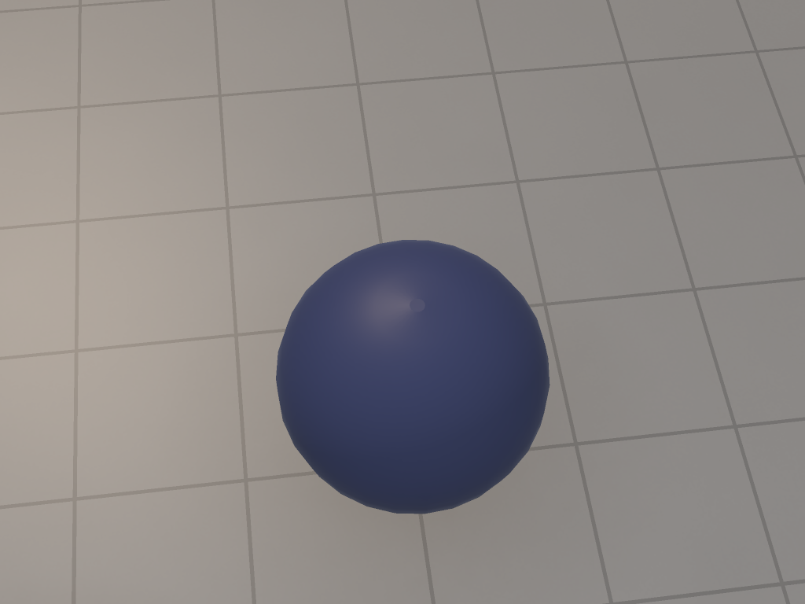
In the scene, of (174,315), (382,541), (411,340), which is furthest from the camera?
(174,315)

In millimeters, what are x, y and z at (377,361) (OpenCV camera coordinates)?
(-5, 11, 227)

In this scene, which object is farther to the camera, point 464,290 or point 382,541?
point 382,541

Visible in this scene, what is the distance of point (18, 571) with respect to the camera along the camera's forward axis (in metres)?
0.260

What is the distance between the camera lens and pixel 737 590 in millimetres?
261

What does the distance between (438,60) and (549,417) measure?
0.368 feet

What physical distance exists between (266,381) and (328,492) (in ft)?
0.104

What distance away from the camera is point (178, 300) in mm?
296

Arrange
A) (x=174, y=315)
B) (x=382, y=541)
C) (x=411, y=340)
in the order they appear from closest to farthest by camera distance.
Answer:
(x=411, y=340) → (x=382, y=541) → (x=174, y=315)

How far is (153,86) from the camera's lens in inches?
13.03

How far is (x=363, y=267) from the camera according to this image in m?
0.240

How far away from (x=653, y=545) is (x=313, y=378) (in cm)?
8.8

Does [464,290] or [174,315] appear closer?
[464,290]

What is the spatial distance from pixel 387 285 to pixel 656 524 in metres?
0.086

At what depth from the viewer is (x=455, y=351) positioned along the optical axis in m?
0.228

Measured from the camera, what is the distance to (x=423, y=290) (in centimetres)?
23.2

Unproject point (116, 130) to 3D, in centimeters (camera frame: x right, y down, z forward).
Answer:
(-7.6, -4.6, 32.3)

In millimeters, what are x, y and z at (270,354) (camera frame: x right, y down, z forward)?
(-31, 12, 289)

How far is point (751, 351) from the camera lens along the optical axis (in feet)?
0.959

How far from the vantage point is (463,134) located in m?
0.325

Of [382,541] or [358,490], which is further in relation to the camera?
[382,541]

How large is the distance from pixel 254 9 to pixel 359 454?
0.164 meters

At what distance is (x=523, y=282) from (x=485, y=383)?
0.076m
